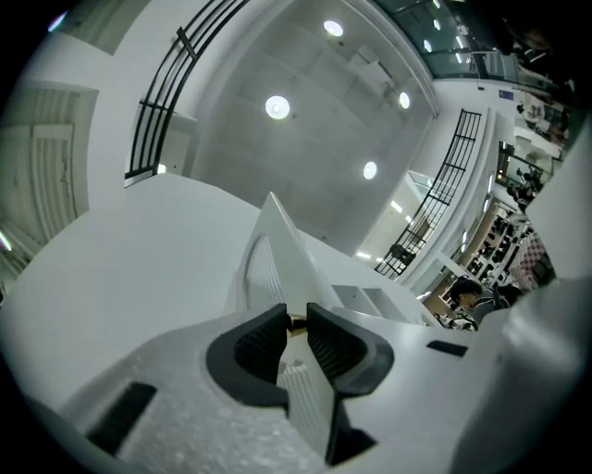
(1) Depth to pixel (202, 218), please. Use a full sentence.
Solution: Pixel (202, 218) lies at roughly 104 cm from the camera.
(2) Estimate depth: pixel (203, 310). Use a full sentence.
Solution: Pixel (203, 310) appears at a camera distance of 49 cm.
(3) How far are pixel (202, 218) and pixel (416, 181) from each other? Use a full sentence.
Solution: As the crow flies, pixel (202, 218) to pixel (416, 181) is 727 cm.
